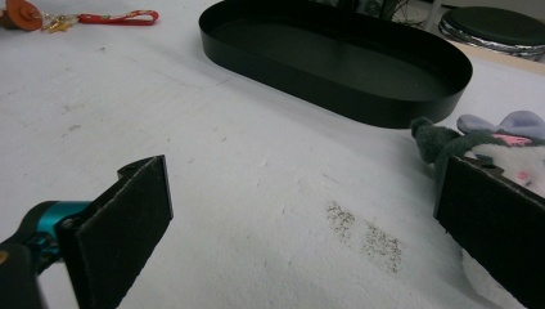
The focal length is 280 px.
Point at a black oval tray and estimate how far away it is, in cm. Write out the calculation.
Pixel: (368, 67)
Endpoints: (200, 21), (459, 95)
Size in the image = √((459 − 200)² + (95 − 21)²) = 269 px
Physical size ≈ 28.1 cm
Distance = focal length × physical size / size in the image = 280 × 28.1 / 269 = 29.2 cm
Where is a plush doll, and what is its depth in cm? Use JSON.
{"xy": [505, 144], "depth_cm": 15.3}
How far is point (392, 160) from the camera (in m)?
0.212
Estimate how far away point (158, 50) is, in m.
0.327
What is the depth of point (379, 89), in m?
0.279
